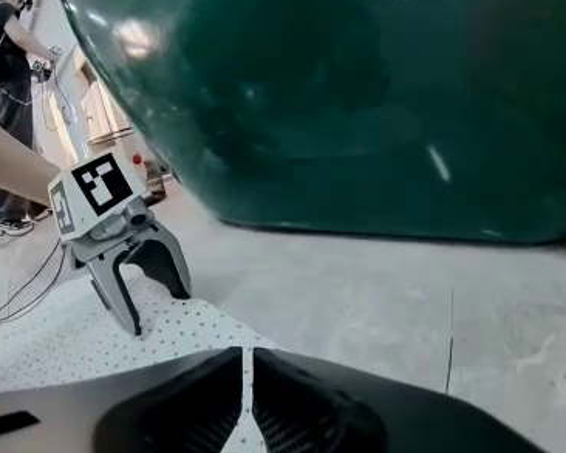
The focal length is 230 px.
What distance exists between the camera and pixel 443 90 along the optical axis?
20.2 centimetres

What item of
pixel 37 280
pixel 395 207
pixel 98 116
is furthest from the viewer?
pixel 98 116

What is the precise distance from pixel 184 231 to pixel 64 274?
0.286 meters

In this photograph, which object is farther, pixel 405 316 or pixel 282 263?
pixel 282 263

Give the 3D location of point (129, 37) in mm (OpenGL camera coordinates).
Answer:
(-225, 293, -253)

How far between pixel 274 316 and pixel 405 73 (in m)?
0.292

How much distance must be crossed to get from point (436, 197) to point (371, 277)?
131 mm

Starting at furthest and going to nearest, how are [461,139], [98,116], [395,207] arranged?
[98,116] > [395,207] > [461,139]

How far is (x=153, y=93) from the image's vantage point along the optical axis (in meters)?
0.309

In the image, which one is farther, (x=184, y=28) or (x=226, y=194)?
(x=226, y=194)

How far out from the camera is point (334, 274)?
0.300 metres

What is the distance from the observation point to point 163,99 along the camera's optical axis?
31.2 centimetres

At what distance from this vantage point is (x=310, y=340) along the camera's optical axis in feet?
0.705

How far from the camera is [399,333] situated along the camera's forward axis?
20.8 centimetres

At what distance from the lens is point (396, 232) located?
330 mm

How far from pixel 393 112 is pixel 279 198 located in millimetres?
200

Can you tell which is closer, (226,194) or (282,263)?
(282,263)

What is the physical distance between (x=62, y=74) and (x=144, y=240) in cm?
131.1

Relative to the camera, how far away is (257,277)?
314mm

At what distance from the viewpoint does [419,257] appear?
0.997 ft

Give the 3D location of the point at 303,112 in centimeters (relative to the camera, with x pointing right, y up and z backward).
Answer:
(2.7, 13.7, -26.5)

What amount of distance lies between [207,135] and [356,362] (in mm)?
346

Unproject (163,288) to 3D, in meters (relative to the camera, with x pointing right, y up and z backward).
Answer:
(-0.169, -0.089, -0.299)
